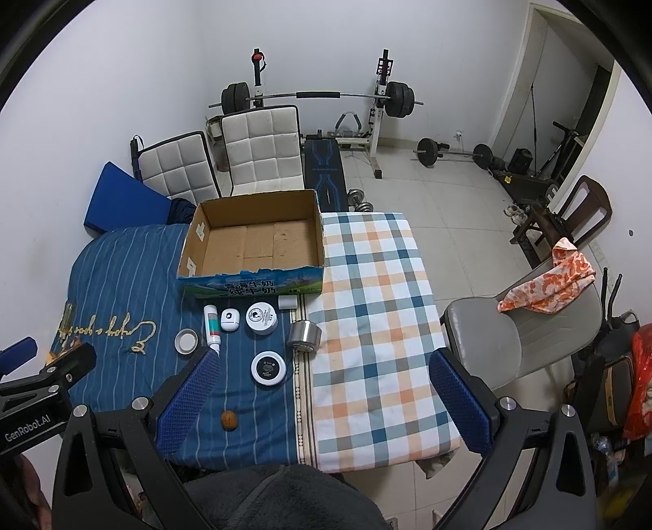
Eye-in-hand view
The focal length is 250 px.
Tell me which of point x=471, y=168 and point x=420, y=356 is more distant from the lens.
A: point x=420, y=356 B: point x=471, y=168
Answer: B
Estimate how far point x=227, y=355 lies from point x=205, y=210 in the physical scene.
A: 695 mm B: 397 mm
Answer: B
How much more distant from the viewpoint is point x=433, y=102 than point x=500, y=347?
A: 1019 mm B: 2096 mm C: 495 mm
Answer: A
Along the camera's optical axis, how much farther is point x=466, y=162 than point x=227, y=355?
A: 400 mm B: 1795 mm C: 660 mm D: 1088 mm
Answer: B
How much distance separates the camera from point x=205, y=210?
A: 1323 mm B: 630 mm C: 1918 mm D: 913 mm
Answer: B
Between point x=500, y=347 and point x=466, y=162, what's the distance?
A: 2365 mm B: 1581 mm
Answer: A
